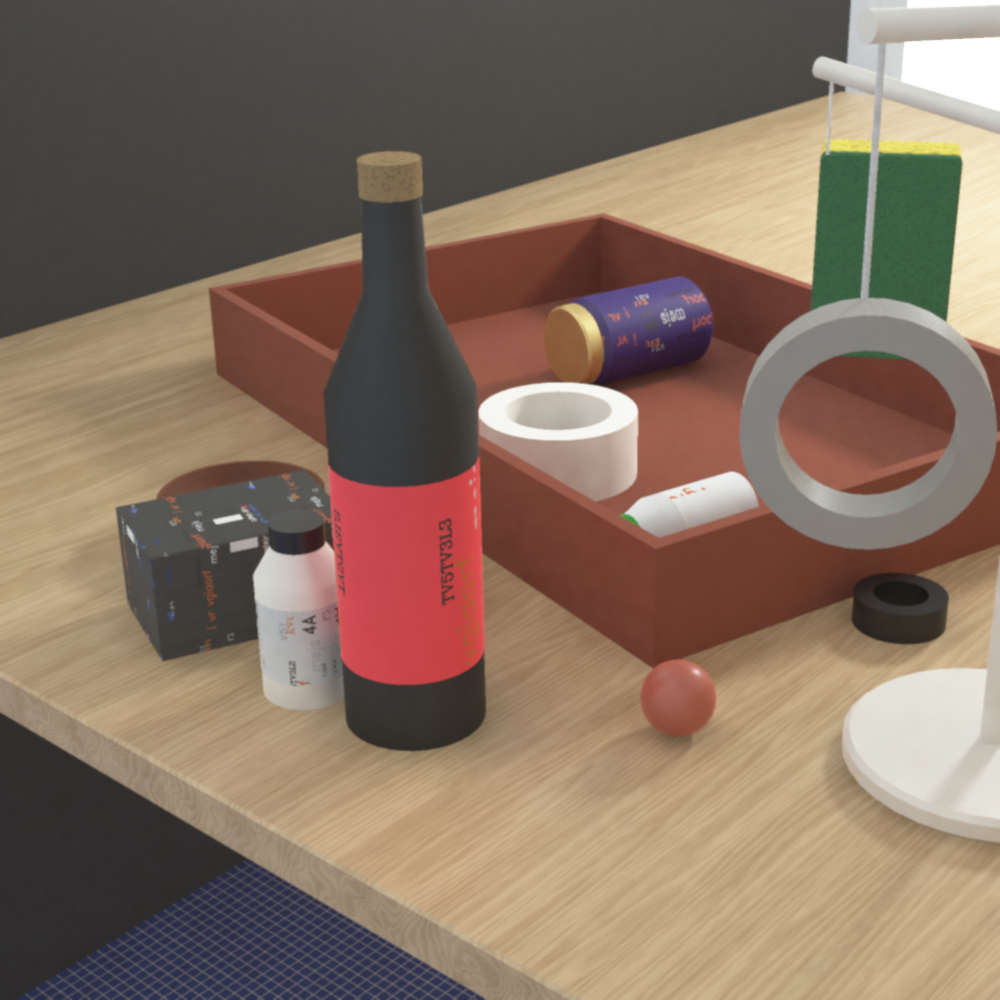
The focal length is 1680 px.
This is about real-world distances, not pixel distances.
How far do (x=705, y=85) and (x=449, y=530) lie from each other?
5.016ft

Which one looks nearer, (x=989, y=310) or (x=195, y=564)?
(x=195, y=564)

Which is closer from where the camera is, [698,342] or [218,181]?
[698,342]

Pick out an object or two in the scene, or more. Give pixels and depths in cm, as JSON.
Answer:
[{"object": "sponge", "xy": [899, 225], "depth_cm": 82.3}]

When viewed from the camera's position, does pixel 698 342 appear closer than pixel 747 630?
No

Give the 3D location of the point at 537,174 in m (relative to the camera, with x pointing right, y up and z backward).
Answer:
(0.045, 0.390, -2.007)

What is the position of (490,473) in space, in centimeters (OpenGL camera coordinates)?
(-0.6, 1.7, -104.9)

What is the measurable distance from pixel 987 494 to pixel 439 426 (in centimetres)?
42.1

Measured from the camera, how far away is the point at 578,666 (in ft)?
3.111

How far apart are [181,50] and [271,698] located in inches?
33.85

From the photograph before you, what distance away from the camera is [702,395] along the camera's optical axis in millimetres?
1329

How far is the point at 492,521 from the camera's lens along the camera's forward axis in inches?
41.82

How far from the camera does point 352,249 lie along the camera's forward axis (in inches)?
68.94

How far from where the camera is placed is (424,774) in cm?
85.2

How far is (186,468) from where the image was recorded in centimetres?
122.3

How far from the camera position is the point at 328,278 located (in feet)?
4.670

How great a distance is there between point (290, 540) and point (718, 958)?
31.4 cm

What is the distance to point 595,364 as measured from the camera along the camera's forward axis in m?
1.315
